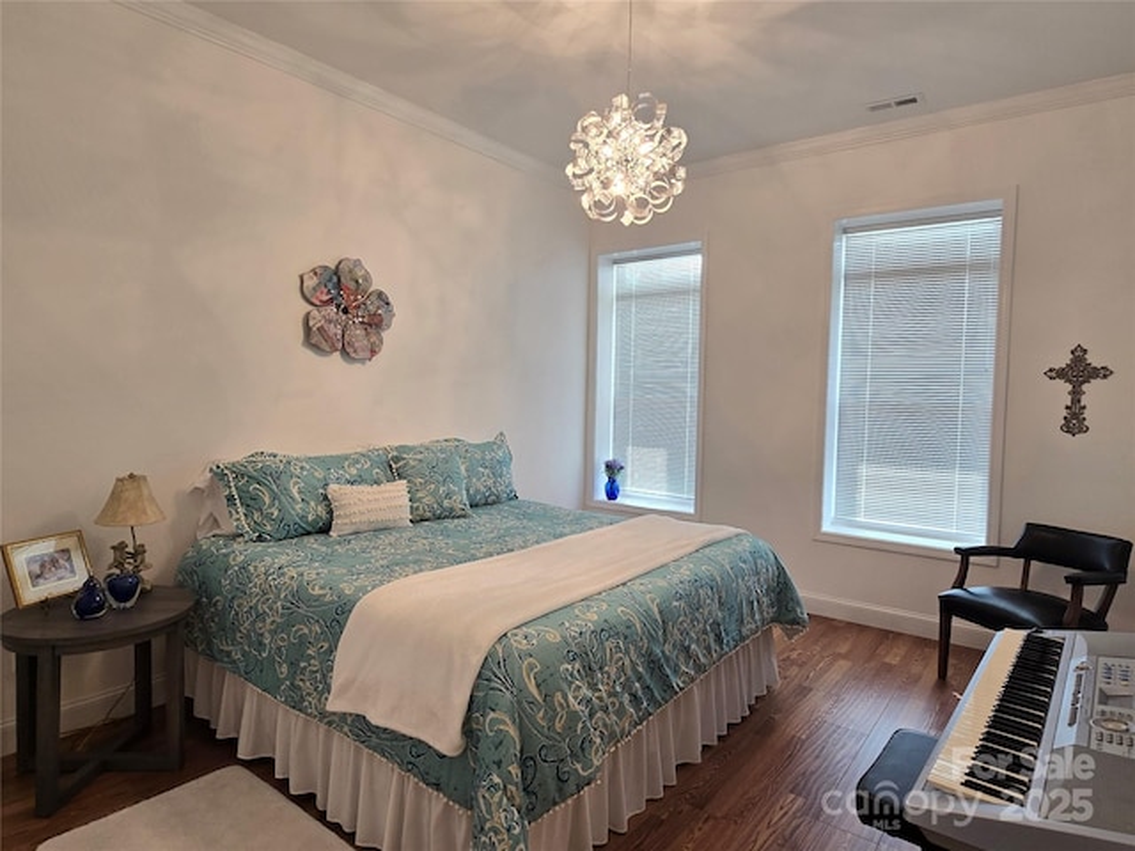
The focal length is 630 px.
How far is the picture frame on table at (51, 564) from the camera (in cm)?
235.2
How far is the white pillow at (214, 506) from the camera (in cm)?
287.3
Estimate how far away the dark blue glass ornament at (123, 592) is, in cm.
233.0
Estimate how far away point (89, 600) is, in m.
2.23
